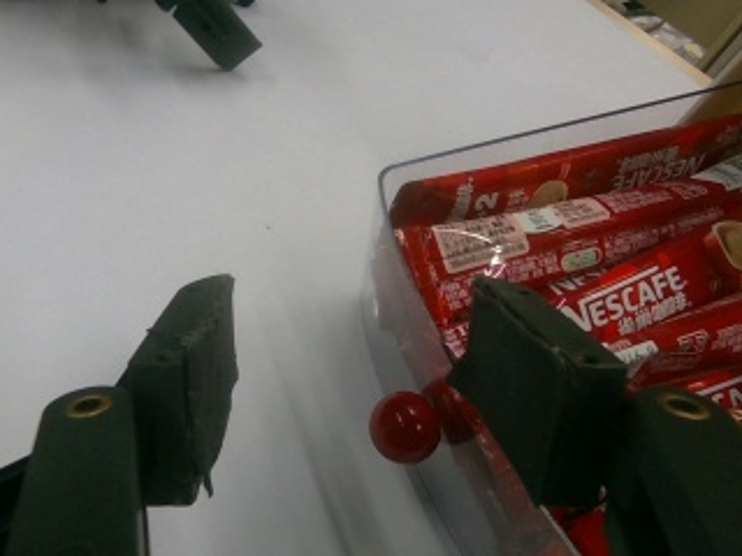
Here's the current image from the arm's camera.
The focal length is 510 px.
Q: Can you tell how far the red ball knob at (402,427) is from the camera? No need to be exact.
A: The camera is 5 inches from the red ball knob at (402,427).
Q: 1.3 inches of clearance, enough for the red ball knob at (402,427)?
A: yes
